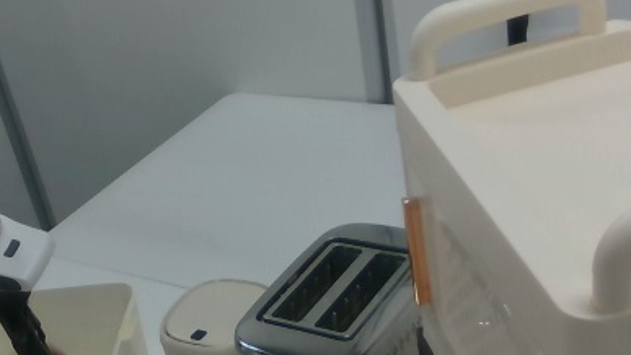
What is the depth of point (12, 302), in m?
1.040
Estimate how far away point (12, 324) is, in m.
1.060
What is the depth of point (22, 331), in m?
1.051
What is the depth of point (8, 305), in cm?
104.0
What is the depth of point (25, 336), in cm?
104.3
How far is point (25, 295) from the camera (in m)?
1.052
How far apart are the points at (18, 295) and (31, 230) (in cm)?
8.3
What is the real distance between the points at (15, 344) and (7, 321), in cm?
2.9
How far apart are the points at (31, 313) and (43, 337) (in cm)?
3.0
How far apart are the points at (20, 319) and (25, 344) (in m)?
0.031
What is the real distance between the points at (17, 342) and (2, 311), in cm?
3.6
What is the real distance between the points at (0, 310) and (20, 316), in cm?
2.6
